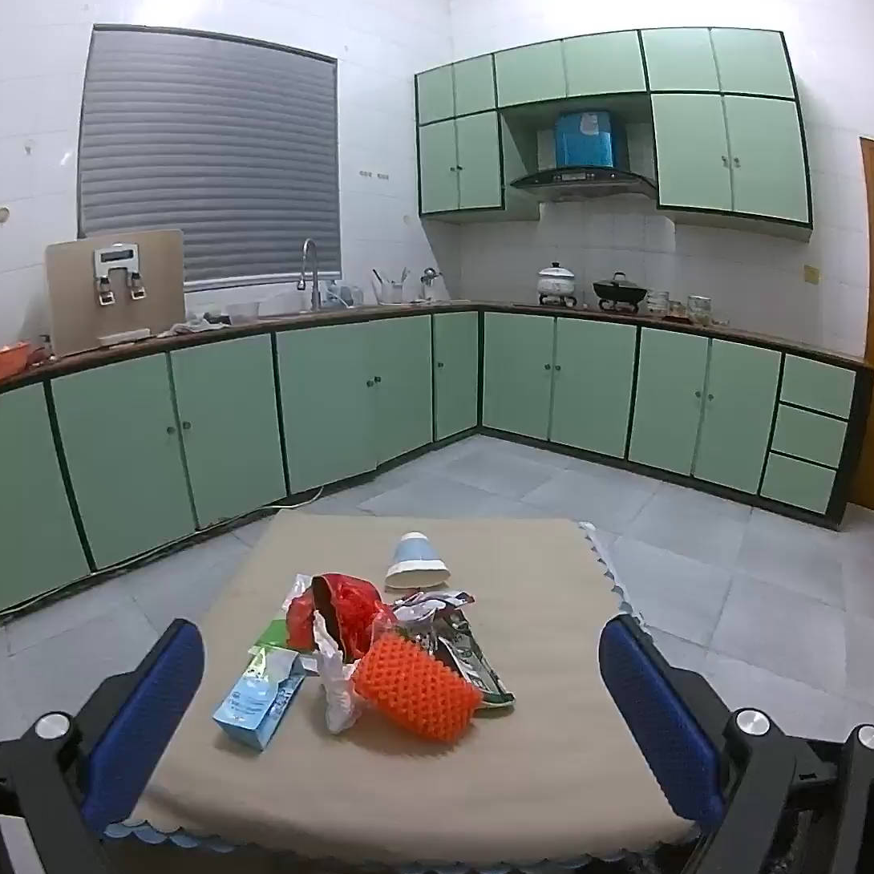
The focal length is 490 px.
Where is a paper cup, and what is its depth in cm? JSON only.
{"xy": [416, 564], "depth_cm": 64.9}
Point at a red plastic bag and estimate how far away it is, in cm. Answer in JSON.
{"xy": [358, 604], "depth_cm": 51.5}
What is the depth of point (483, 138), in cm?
232.2
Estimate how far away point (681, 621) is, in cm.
124.9
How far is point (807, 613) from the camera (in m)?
1.161
